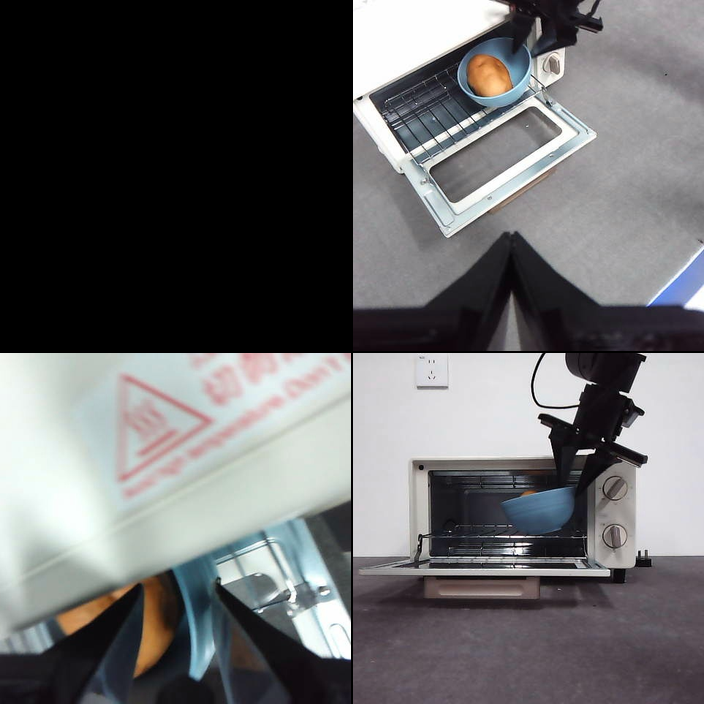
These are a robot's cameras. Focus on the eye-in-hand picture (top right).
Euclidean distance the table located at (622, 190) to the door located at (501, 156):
21.2 centimetres
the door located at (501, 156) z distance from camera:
59.2 centimetres
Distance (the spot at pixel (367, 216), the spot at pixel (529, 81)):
35.1 centimetres
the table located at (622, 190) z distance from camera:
54.3 centimetres
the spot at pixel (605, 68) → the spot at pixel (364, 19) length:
45.2 centimetres
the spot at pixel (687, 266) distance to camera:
47.7 centimetres
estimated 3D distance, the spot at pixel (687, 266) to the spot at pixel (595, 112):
30.4 centimetres
